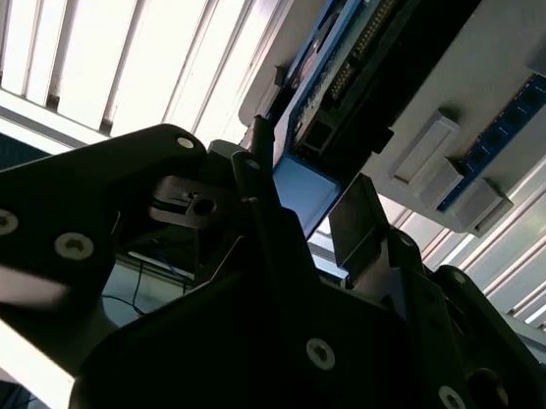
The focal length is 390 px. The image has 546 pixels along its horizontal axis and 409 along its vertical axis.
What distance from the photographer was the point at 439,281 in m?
0.119

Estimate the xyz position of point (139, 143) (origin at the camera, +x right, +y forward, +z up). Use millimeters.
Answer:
(-35, 101, 16)

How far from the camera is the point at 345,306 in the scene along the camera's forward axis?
0.087 m

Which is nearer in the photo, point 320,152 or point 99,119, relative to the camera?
point 320,152

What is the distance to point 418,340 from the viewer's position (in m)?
0.080

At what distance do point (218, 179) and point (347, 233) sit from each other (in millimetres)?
53

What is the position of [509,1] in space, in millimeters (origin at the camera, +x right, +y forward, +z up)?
(139, 220, 119)

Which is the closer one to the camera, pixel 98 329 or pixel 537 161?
pixel 98 329

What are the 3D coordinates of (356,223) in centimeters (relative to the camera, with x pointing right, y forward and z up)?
(2.9, 13.6, -0.6)

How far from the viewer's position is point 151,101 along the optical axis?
276mm

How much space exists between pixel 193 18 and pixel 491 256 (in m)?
0.303

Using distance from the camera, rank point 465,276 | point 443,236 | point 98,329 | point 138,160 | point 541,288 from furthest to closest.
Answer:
1. point 541,288
2. point 443,236
3. point 465,276
4. point 138,160
5. point 98,329

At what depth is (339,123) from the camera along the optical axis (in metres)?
0.116

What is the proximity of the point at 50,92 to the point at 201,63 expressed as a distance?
114 millimetres

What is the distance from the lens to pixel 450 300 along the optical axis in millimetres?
114

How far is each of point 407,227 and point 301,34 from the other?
0.578 feet

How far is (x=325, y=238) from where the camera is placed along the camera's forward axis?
33.4 cm

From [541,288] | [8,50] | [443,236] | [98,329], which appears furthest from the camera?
[541,288]

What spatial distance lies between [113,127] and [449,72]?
23.7 cm

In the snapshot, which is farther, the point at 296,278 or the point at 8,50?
the point at 8,50

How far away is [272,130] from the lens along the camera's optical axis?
0.465 ft

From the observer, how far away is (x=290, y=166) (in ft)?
0.405

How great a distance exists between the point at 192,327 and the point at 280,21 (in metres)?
0.221
